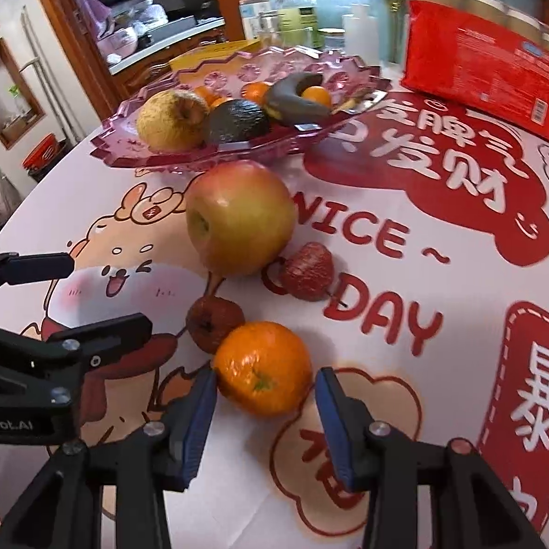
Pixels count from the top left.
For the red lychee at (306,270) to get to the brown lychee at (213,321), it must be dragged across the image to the left.
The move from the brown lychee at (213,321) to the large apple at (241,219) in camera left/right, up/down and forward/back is 1.5 centimeters to the right, 5.1 centimeters up and 0.7 centimeters back.
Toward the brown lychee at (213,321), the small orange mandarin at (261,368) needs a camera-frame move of 2.5 centimeters to the left, 1.7 centimeters up and 3.0 centimeters forward.
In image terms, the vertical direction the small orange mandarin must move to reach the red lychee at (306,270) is up.
